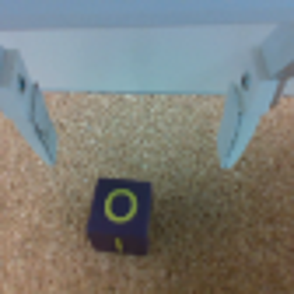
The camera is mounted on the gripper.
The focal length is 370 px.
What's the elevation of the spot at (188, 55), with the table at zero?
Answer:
3.0cm
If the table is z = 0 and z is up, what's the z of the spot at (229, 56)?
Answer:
2.9cm
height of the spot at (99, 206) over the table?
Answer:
3.5cm
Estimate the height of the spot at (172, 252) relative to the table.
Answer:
0.0cm
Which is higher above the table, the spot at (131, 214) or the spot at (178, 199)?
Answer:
the spot at (131, 214)
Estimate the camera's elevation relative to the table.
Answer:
23.2cm
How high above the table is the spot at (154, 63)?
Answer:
2.2cm
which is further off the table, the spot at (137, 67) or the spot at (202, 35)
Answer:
the spot at (202, 35)
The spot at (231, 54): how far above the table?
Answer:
3.1cm
